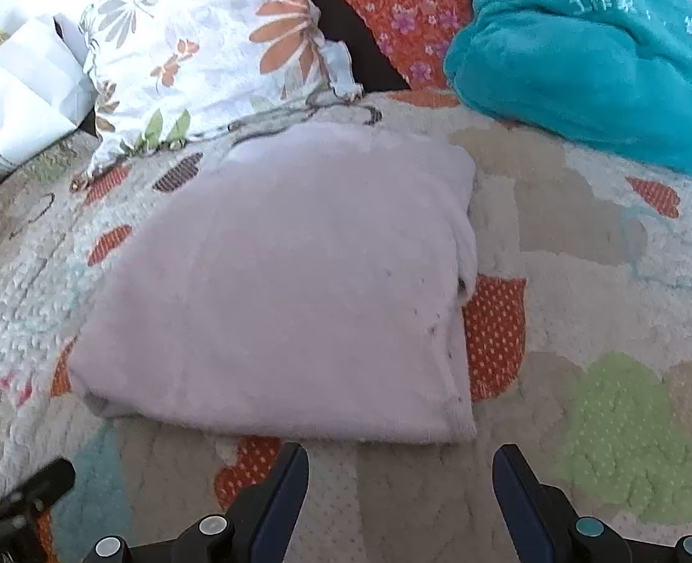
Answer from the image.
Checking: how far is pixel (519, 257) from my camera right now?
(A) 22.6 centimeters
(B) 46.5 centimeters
(A)
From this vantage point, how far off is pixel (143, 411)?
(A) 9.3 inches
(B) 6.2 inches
(B)
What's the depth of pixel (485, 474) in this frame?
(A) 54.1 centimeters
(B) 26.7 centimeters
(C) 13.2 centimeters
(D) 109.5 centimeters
(C)
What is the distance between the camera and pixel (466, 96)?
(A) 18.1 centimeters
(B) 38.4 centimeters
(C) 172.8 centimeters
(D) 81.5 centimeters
(B)
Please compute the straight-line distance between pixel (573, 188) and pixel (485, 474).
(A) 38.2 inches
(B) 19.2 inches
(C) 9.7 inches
(C)
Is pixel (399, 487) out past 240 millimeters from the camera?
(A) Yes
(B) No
(B)
